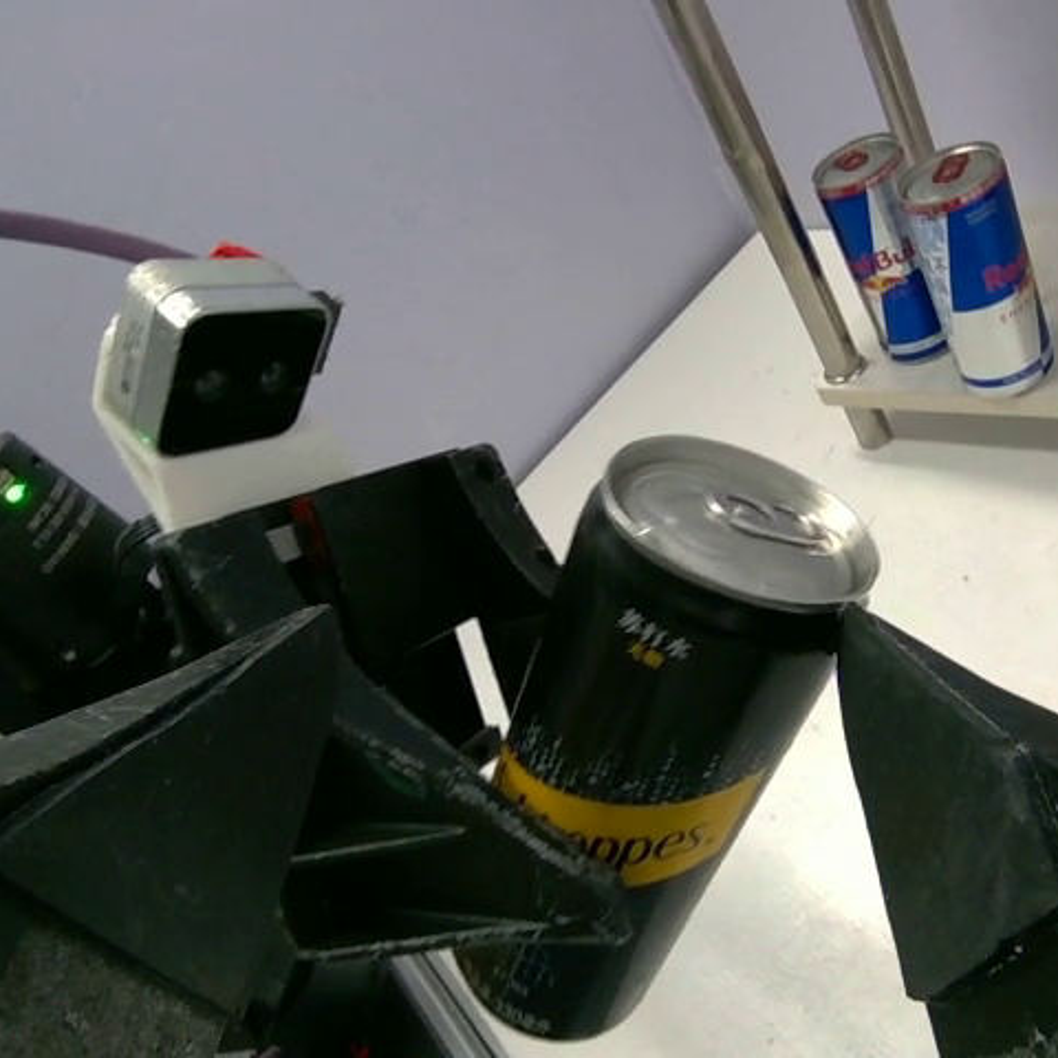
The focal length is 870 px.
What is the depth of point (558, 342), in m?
0.855
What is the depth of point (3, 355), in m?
0.592
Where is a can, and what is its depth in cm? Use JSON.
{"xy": [713, 574], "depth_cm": 14.3}
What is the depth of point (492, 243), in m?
0.787
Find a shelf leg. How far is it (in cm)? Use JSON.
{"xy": [790, 236], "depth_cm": 52.0}
